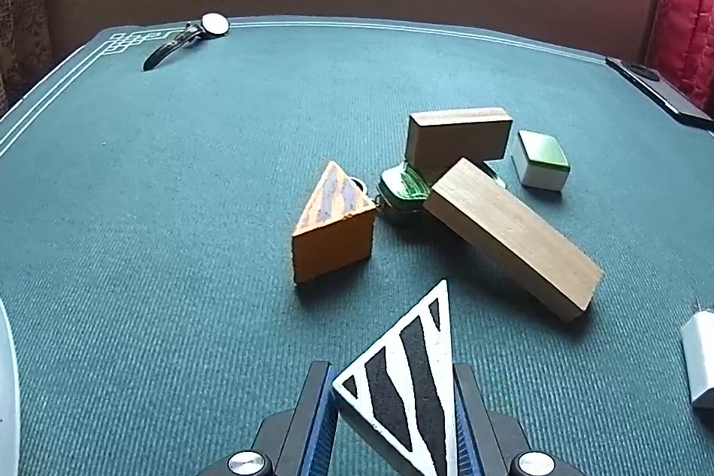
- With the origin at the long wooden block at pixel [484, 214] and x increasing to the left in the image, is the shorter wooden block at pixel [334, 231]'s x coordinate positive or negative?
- positive
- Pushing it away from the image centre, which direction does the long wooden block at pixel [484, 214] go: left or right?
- right
